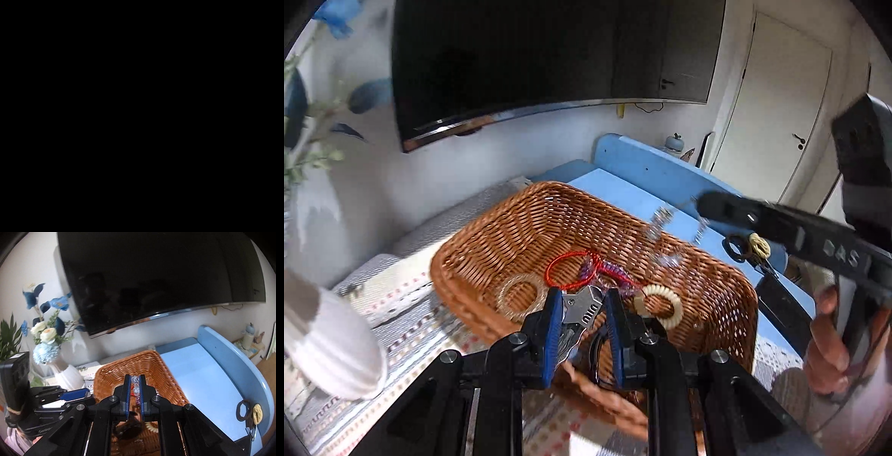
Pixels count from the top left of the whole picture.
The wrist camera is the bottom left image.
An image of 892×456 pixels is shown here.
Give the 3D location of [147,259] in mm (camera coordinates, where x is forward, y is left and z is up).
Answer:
(180, -26, 210)

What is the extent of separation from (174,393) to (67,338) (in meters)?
0.313

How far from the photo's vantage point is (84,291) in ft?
0.692

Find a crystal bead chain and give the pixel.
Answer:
(135, 384)

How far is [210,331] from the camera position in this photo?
28.4 cm

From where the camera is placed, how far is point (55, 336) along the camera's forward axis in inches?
9.32

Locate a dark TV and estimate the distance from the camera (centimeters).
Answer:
[155,275], 20.3 centimeters

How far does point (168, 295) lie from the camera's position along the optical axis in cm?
23.1

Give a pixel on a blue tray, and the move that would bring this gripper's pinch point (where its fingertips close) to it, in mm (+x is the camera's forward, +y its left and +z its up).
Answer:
[203, 378], offset (118, -189, -45)

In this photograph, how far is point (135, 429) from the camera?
0.160 meters

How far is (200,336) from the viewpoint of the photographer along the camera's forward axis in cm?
34.9

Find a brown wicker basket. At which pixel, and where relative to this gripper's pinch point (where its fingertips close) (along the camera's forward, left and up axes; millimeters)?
[152,363], offset (180, -46, -3)

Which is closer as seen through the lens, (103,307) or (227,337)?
(103,307)

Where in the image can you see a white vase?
(68, 377)

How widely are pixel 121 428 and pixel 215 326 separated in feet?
1.720

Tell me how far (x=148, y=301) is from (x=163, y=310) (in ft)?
0.149

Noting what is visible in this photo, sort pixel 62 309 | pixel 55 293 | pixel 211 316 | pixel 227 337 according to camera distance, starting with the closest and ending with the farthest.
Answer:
pixel 62 309, pixel 55 293, pixel 211 316, pixel 227 337

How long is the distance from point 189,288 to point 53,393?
1.267 feet

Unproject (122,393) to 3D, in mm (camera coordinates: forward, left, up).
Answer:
(86, 12, -38)

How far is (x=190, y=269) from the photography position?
19.0 cm

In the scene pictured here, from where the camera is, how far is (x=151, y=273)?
0.657 ft

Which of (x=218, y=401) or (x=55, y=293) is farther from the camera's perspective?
(x=55, y=293)
